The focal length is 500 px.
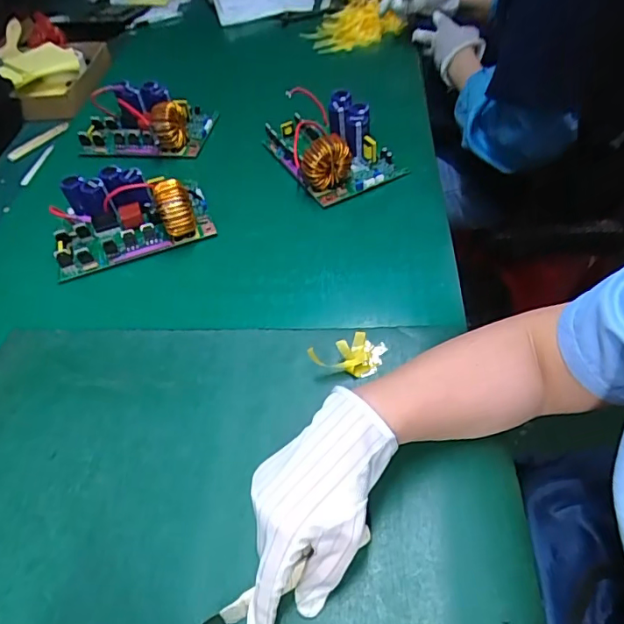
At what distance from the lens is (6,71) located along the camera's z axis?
84.6cm

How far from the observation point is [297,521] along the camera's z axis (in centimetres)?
32.2

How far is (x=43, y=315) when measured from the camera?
21.50 inches

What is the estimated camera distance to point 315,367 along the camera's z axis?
1.585 feet

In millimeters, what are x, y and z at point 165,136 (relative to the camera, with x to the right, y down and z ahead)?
(-211, -252, 718)

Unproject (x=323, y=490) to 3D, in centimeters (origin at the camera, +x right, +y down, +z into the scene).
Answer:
(0.8, 11.8, 33.3)

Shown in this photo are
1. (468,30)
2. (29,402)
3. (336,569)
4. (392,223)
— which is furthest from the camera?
(468,30)

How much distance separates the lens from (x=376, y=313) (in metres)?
0.523

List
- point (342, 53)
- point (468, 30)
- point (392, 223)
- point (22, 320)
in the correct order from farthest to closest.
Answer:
point (342, 53), point (468, 30), point (392, 223), point (22, 320)

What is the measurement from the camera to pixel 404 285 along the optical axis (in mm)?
545

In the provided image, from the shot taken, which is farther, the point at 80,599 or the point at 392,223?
the point at 392,223

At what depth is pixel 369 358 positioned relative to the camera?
1.568 feet

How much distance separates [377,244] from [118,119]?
0.469m

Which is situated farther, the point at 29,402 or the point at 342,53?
the point at 342,53

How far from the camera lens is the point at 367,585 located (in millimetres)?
357

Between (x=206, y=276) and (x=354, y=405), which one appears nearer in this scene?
(x=354, y=405)

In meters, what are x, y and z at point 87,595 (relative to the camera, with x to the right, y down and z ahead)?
(-0.165, 0.208, 0.368)

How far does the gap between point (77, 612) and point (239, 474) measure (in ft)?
0.484

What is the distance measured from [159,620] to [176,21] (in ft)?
3.643

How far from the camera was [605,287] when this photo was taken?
1.209ft

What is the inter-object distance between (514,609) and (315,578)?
0.448ft

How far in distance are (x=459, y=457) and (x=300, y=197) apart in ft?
1.319
